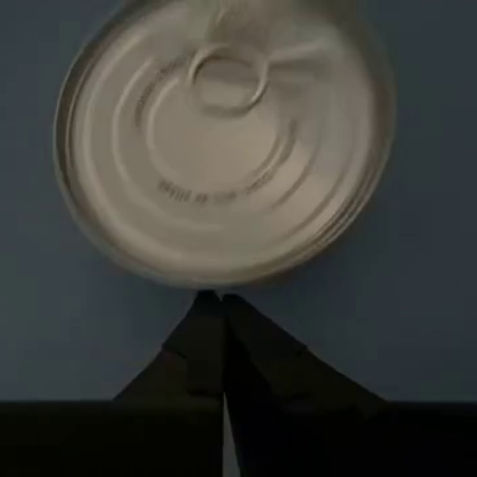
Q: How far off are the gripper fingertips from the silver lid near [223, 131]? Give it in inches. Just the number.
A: 2.0
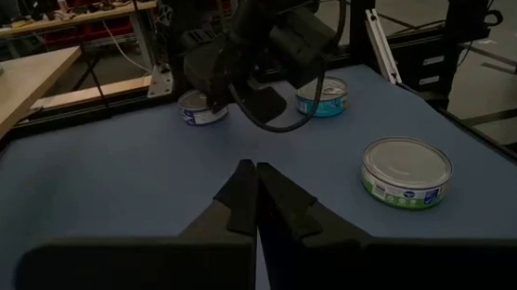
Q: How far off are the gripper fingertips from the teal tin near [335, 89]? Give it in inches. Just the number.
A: 16.0
